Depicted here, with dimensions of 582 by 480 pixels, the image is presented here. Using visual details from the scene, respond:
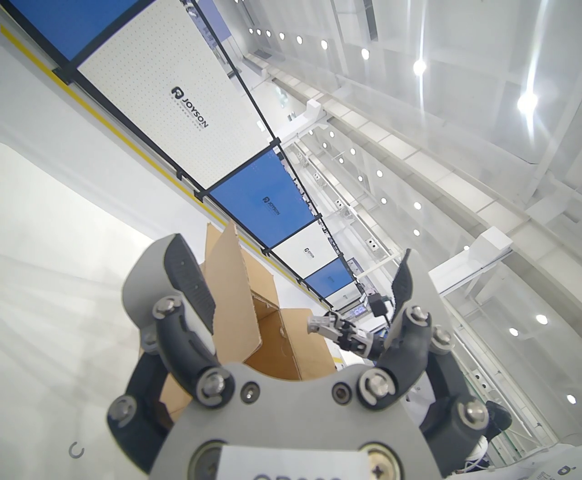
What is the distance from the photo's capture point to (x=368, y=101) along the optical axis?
350.19 inches

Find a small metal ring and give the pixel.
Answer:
(76, 451)

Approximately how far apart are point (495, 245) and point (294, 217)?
6501 mm

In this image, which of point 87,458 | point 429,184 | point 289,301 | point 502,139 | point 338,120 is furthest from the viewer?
point 338,120

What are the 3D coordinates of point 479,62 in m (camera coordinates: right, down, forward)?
(4.969, -4.847, 5.317)

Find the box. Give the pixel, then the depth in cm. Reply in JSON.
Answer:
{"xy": [273, 327], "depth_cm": 60.7}

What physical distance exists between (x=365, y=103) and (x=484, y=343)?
421.48 inches

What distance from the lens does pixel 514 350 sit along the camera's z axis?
7.473 meters

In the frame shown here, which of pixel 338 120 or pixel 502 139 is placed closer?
pixel 502 139

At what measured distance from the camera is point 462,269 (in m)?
6.930

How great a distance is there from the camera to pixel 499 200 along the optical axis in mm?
6842

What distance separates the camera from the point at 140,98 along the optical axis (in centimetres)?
179.9

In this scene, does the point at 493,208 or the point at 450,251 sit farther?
the point at 450,251

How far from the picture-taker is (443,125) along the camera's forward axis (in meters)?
7.243

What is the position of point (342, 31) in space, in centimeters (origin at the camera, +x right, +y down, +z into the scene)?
(169.1, -774.5, 757.5)

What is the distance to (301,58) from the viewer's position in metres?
9.964

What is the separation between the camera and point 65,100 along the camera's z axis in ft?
4.676

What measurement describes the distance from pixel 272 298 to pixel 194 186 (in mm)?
2323

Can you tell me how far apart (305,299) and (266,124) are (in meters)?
3.480
